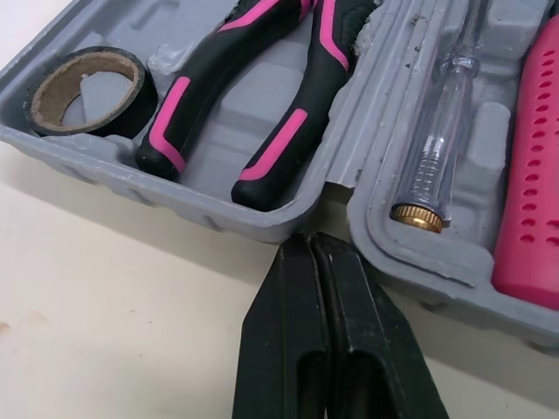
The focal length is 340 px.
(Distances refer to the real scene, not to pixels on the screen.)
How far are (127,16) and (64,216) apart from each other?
0.296 feet

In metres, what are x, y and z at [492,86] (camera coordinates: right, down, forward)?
(0.071, -0.043, 0.117)

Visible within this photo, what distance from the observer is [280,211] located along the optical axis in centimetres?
8.2

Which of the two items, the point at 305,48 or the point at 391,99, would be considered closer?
the point at 391,99

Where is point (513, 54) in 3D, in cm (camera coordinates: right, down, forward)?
(7.6, -5.2, 11.5)

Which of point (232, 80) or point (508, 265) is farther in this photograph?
point (232, 80)

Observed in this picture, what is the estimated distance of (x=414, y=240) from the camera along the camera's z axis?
0.078m

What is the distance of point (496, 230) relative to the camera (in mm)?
95

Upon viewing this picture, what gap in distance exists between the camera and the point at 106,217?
0.112 meters

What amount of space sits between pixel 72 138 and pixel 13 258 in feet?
0.144

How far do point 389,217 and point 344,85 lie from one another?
0.046m

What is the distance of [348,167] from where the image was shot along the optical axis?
0.089 m

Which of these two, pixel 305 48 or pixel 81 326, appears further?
pixel 305 48

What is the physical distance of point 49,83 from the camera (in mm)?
119

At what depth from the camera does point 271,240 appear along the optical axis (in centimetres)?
9.6

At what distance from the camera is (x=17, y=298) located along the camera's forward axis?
4.03 inches

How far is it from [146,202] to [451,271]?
0.287 ft

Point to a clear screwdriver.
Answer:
[441, 149]
